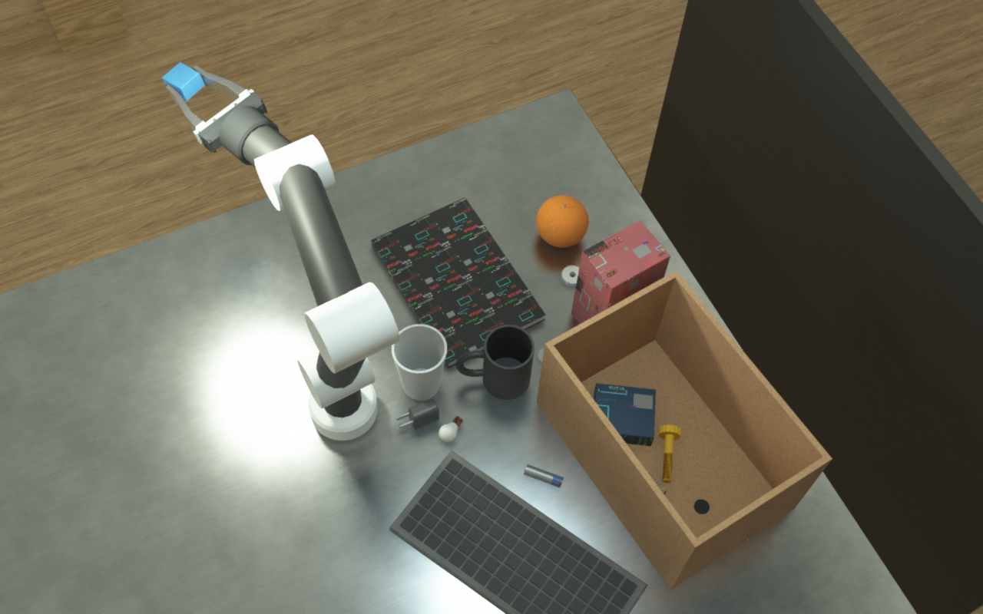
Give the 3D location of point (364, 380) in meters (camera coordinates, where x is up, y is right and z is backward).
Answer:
(-0.090, -0.156, -1.402)

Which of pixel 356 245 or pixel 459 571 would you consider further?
pixel 356 245

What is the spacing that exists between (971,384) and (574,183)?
0.62m

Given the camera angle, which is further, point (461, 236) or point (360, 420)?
point (461, 236)

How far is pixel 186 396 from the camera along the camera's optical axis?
4.994 ft

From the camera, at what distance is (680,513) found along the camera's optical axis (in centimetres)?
145.7

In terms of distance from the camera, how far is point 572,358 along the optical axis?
1454mm

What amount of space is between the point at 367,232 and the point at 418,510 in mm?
438

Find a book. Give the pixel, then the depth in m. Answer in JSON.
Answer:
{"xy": [456, 278], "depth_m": 1.607}

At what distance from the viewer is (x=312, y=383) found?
137.4 centimetres

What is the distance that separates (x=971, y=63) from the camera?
121.51 inches

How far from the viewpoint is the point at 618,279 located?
4.726ft

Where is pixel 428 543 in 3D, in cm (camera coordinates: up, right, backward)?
(-29.3, -7.8, -141.4)

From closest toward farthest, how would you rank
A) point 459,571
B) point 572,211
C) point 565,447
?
point 459,571, point 565,447, point 572,211

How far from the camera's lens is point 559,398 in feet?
4.71

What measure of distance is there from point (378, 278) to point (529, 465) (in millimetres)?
356

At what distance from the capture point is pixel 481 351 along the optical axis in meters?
1.48

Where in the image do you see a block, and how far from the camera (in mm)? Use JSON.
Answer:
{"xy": [184, 80], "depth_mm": 1469}

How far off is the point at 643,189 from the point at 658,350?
698 millimetres
